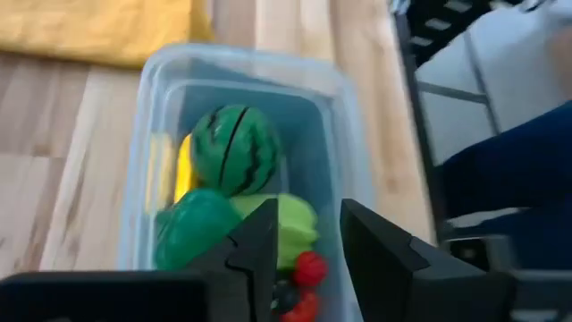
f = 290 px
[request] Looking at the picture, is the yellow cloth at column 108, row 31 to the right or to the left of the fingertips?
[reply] left
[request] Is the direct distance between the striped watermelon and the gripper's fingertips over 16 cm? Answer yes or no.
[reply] No
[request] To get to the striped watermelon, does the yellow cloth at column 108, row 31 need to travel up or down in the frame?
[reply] down
